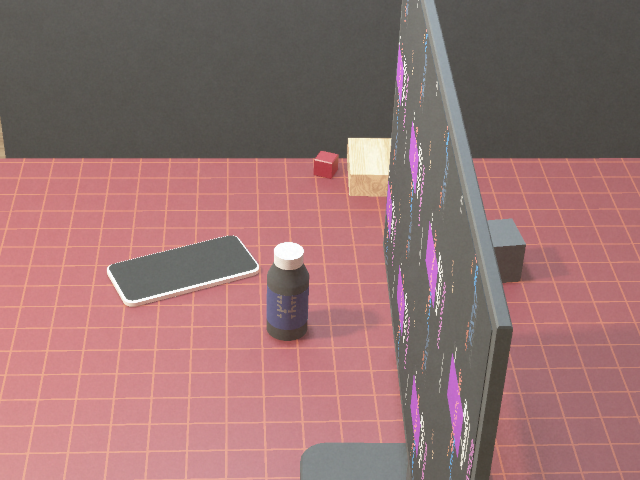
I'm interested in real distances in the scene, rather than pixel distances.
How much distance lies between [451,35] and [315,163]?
1.342 ft

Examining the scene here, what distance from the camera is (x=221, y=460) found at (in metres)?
1.155

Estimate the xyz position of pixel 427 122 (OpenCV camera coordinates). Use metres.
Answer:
(0.077, -0.084, 0.887)

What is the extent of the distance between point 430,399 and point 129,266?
24.02 inches

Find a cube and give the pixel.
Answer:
(326,164)

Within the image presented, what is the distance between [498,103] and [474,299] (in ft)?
4.199

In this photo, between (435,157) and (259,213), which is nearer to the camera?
(435,157)

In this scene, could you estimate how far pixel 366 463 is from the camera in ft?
3.756

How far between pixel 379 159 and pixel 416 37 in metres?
0.584

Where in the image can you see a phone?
(182, 270)

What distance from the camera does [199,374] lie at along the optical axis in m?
1.252

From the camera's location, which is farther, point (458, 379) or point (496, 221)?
point (496, 221)

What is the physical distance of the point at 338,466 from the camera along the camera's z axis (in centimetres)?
114.0

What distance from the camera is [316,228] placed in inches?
57.90

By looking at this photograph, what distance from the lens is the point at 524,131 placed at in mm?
1948

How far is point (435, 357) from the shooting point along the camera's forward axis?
828 millimetres

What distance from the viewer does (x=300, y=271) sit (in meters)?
1.262

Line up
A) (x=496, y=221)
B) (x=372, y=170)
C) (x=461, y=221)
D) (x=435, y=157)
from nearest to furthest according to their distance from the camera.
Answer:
(x=461, y=221)
(x=435, y=157)
(x=496, y=221)
(x=372, y=170)

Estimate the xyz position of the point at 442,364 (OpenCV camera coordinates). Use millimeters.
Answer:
(78, 79, 794)
